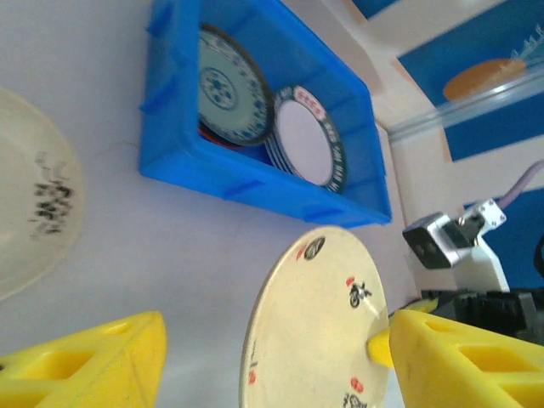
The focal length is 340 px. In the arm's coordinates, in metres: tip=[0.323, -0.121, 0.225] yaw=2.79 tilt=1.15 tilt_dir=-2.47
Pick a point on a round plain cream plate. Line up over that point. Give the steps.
Round plain cream plate: pixel (34, 204)
Going straight down, the gripper lands at: (37, 348)
Offset right in the picture ≈ -0.028 m
Offset up in the picture ≈ 0.093 m
Picture right, in the arm's axes = (cos(yaw), sin(yaw)) = (cos(2.79), sin(2.79)) = (-0.939, 0.344)
Picture up, in the arm's axes = (-sin(yaw), cos(yaw)) = (-0.344, -0.939)
Move = offset right × picture right + offset up × picture up = -0.028 × (-0.939, 0.344) + 0.093 × (-0.344, -0.939) = (-0.006, -0.097) m
Goal = tip + move = (0.323, -0.121) + (-0.006, -0.097) = (0.317, -0.218) m
Distance to move = √((-0.006)² + (-0.097)²) = 0.097 m
Lined up before moving (within 0.02 m)? 0.097 ≥ 0.02, so no
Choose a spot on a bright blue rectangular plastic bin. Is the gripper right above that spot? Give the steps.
Bright blue rectangular plastic bin: pixel (221, 184)
Going straight down, the gripper lands at: (37, 348)
Offset right in the picture ≈ 0.109 m
Offset up in the picture ≈ 0.152 m
Picture right, in the arm's axes = (cos(yaw), sin(yaw)) = (cos(2.79), sin(2.79)) = (-0.939, 0.344)
Picture up, in the arm's axes = (-sin(yaw), cos(yaw)) = (-0.344, -0.939)
Move = offset right × picture right + offset up × picture up = 0.109 × (-0.939, 0.344) + 0.152 × (-0.344, -0.939) = (-0.155, -0.105) m
Goal = tip + move = (0.323, -0.121) + (-0.155, -0.105) = (0.168, -0.226) m
Distance to move = √((-0.155)² + (-0.105)²) = 0.187 m
Lined up (within 0.02 m)? 0.187 ≥ 0.02, so no
